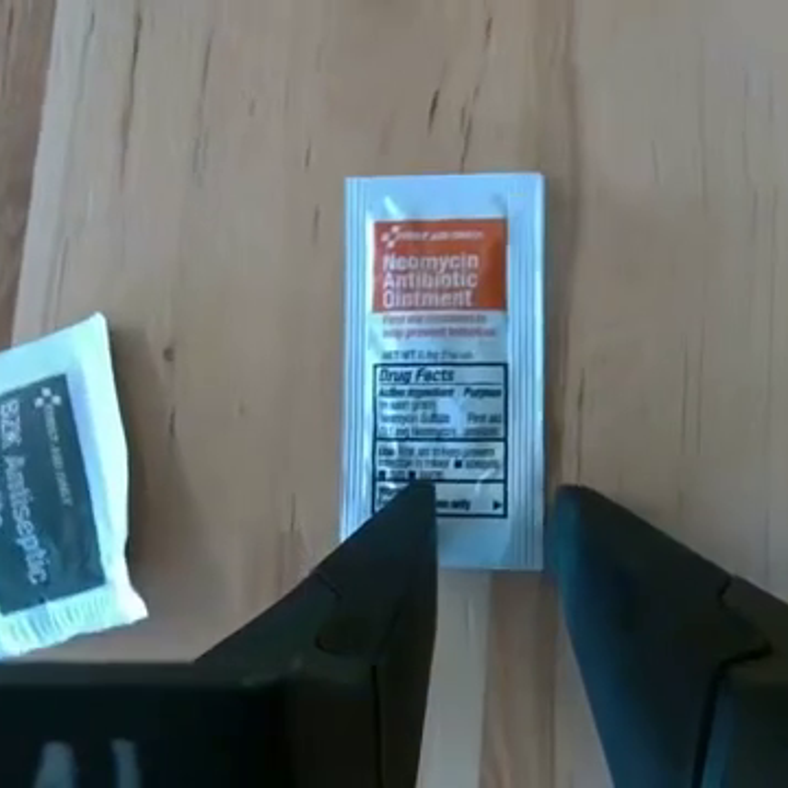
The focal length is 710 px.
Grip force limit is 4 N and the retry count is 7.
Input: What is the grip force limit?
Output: The grip force limit is 4 N.
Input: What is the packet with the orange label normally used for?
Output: preventing infection in minor wounds
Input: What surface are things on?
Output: They are on a light wooden surface.
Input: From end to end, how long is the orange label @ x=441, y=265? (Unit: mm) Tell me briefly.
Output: The actual length of the orange label @ x=441, y=265 is close to 21 millimeters.
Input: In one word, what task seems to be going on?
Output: grasping
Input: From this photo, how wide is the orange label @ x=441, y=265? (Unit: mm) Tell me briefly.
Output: The orange label @ x=441, y=265 has a width of 14 millimeters.
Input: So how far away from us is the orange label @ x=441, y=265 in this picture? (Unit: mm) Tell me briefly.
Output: In camera coordinates, the orange label @ x=441, y=265 has a depth of 112 millimeters.
